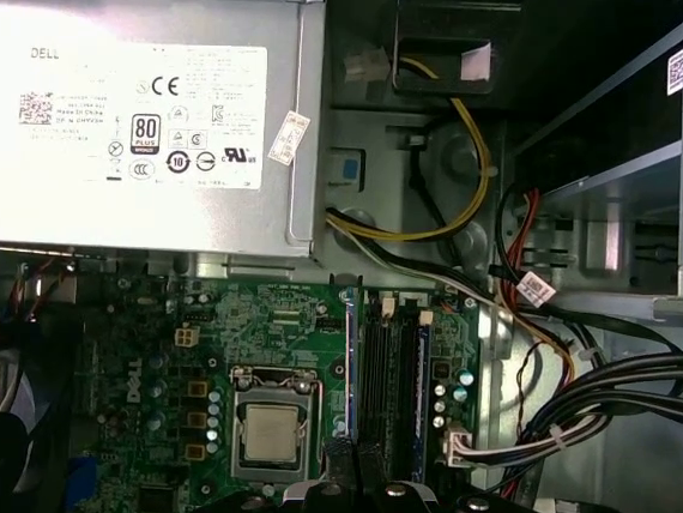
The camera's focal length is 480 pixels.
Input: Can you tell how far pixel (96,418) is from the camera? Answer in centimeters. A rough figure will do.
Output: 27
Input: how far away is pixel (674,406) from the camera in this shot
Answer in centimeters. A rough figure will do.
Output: 19
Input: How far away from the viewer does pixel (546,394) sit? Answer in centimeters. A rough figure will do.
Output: 29
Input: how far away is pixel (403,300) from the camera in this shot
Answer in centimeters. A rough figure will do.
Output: 28
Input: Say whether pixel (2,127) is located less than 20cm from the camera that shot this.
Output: yes
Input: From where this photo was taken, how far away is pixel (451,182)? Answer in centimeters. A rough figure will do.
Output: 29
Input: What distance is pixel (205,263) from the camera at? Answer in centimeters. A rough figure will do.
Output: 28
